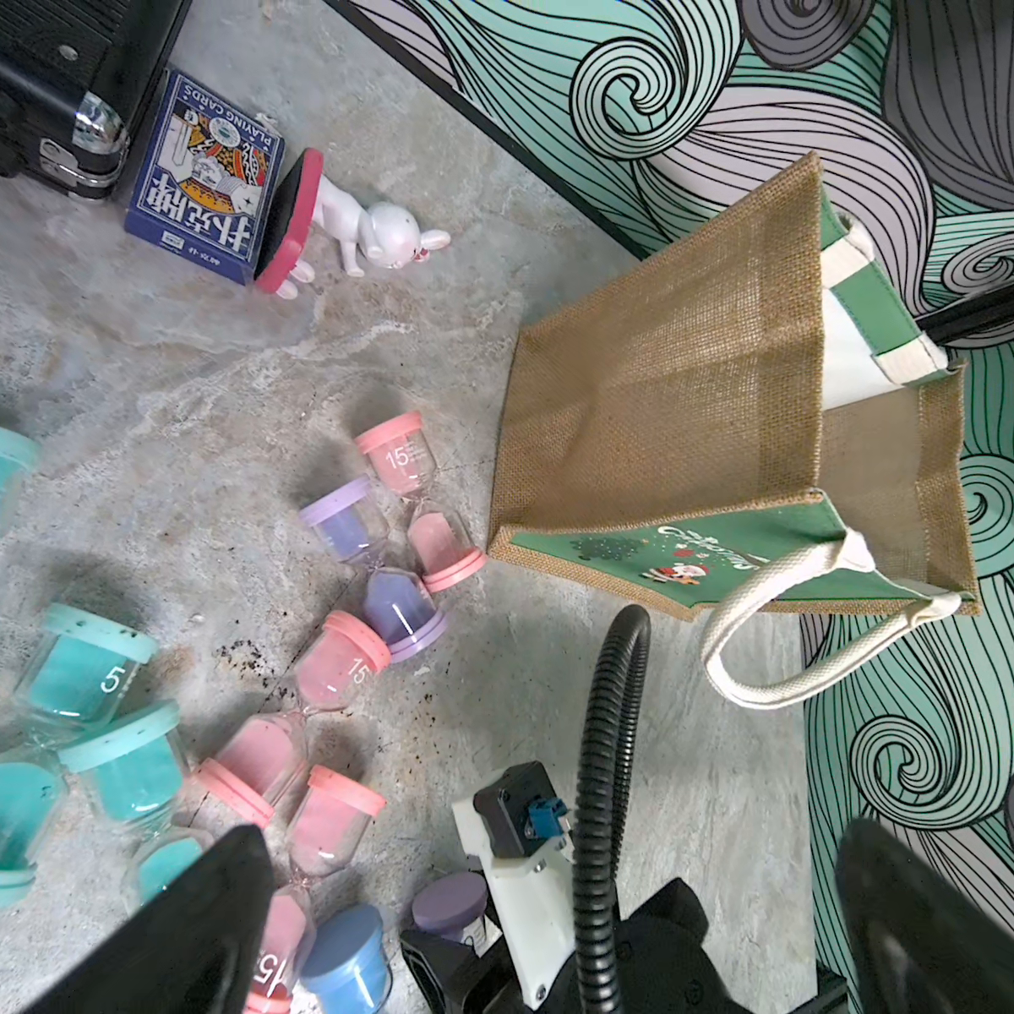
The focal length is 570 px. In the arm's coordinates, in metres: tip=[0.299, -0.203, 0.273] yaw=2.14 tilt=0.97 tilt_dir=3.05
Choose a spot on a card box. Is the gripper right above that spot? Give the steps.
Card box: pixel (204, 177)
Going straight down, the gripper lands at: (197, 726)
Offset right in the image ≈ -0.036 m
Offset up in the image ≈ 0.268 m
Image right, in the arm's axes = (cos(yaw), sin(yaw)) = (cos(2.14), sin(2.14)) = (-0.539, 0.842)
Image up, in the arm's axes = (-sin(yaw), cos(yaw)) = (-0.842, -0.539)
Move = offset right * image right + offset up * image up = -0.036 * (-0.539, 0.842) + 0.268 * (-0.842, -0.539) = (-0.206, -0.175) m
Target = tip + move = (0.299, -0.203) + (-0.206, -0.175) = (0.093, -0.378) m
Length of the move = sqrt((-0.206)^2 + (-0.175)^2) = 0.270 m
Lined up (within 0.02 m)? 0.270 >= 0.02, so no
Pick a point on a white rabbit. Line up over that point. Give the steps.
White rabbit: pixel (383, 233)
Going straight down, the gripper lands at: (197, 726)
Offset right in the image ≈ 0.058 m
Offset up in the image ≈ 0.275 m
Image right, in the arm's axes = (cos(yaw), sin(yaw)) = (cos(2.14), sin(2.14)) = (-0.539, 0.842)
Image up, in the arm's axes = (-sin(yaw), cos(yaw)) = (-0.842, -0.539)
Move = offset right * image right + offset up * image up = 0.058 * (-0.539, 0.842) + 0.275 * (-0.842, -0.539) = (-0.263, -0.099) m
Target = tip + move = (0.299, -0.203) + (-0.263, -0.099) = (0.036, -0.302) m
Length of the move = sqrt((-0.263)^2 + (-0.099)^2) = 0.281 m
Lined up before moving (within 0.02 m)? 0.281 >= 0.02, so no
